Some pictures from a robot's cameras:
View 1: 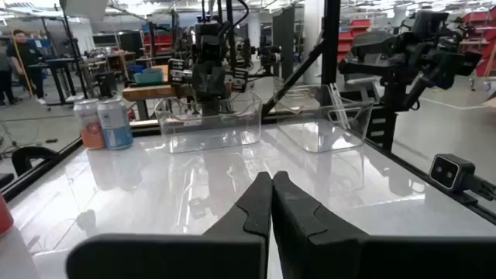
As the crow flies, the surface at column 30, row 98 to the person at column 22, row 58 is 76.1 cm.
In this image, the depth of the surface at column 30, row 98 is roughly 426.7 cm.
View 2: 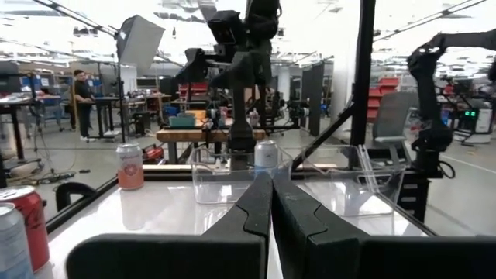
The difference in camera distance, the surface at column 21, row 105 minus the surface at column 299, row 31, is -123.5 cm.
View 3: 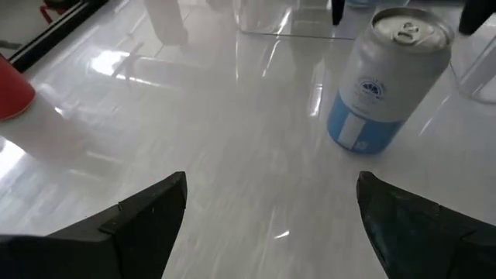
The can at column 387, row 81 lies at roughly 17.9 cm from the camera.
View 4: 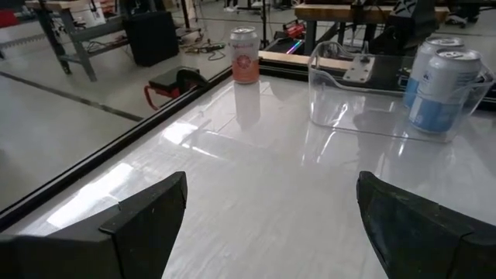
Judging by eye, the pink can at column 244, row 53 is 58.7 cm from the camera.
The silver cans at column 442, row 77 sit 36.7 cm from the camera.
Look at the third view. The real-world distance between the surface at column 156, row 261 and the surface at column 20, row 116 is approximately 34.8 cm.
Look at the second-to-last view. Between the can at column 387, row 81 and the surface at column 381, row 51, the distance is 2.3 cm.
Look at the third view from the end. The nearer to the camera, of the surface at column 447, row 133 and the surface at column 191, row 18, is the surface at column 447, row 133.
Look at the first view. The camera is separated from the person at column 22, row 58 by 381.1 cm.
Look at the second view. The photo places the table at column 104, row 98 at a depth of 453.8 cm.
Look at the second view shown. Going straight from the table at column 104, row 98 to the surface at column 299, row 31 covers 377.6 cm.
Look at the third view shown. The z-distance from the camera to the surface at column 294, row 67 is 34.5 cm.
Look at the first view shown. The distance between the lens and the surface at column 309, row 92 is 77.6 cm.
